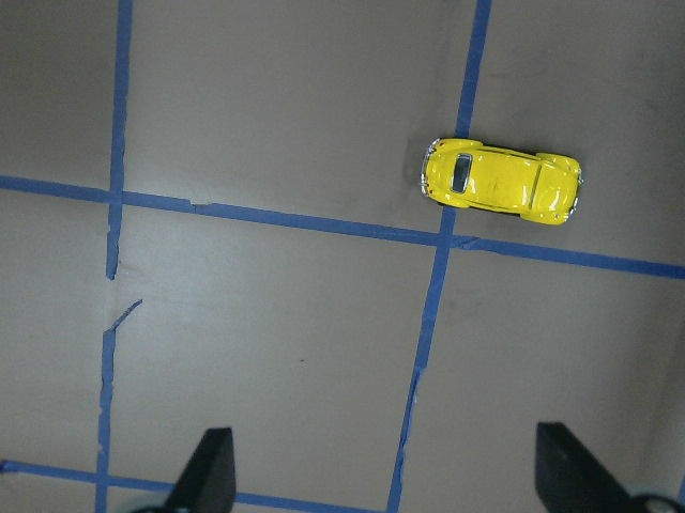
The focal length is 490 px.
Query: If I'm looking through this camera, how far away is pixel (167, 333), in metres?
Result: 0.391m
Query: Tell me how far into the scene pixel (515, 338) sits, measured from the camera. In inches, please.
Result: 15.3in
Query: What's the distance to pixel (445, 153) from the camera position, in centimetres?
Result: 34.3cm
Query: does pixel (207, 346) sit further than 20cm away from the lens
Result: yes
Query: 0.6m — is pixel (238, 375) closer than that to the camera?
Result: yes
